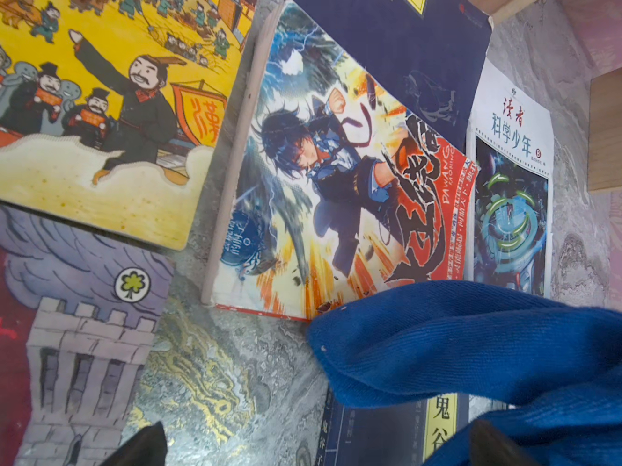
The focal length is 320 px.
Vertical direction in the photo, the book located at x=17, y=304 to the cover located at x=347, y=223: up.
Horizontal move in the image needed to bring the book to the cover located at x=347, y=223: right.
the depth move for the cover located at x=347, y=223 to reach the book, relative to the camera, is closer
